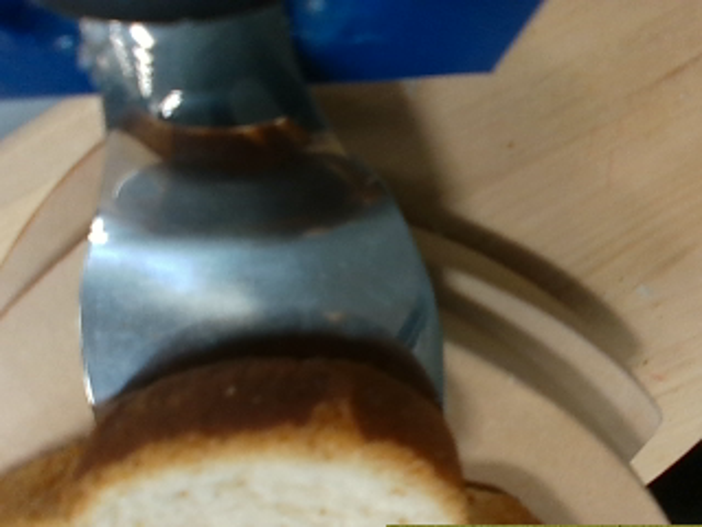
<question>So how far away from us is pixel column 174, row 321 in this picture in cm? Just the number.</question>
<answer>7.3</answer>
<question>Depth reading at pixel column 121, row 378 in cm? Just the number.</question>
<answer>7.4</answer>
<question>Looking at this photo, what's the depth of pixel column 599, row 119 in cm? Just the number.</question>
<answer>10.0</answer>
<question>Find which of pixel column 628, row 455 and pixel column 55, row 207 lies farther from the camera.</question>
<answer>pixel column 628, row 455</answer>
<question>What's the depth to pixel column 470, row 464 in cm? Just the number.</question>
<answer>9.1</answer>
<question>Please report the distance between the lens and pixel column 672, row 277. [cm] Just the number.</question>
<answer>11.4</answer>
